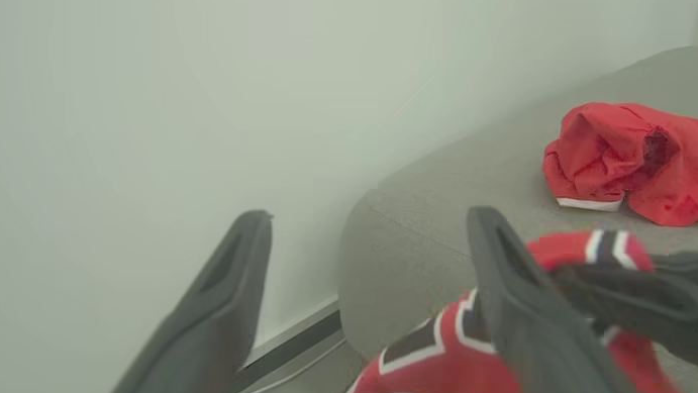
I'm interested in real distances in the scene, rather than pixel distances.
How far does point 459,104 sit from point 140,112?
57.9 cm

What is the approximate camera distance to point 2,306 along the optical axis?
1.813 feet

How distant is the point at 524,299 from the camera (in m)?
0.08

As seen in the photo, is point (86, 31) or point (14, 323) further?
point (14, 323)

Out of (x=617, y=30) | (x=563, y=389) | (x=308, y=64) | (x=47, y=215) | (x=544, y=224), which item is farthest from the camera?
(x=617, y=30)

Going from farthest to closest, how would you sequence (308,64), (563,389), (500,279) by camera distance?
(308,64) → (500,279) → (563,389)

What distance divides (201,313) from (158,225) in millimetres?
596

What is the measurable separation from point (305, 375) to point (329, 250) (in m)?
0.21

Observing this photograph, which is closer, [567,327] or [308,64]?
[567,327]

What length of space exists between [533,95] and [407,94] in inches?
16.38

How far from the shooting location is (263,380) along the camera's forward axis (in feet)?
2.68

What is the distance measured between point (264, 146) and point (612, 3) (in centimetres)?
100.0

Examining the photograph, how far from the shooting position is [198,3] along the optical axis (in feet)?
1.86

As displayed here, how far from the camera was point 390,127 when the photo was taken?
2.731 ft

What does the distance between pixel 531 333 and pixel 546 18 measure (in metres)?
1.10

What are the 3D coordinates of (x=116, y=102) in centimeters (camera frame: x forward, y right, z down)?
(55.3, -25.4, -10.4)

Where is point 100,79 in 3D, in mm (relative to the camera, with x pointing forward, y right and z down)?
(534, -263, -126)

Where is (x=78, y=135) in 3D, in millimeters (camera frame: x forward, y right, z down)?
(540, -289, -66)

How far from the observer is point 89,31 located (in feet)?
1.68

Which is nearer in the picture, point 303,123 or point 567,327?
point 567,327

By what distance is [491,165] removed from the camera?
61.9 centimetres

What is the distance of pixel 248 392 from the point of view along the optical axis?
2.607ft

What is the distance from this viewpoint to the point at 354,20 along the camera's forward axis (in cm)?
70.7
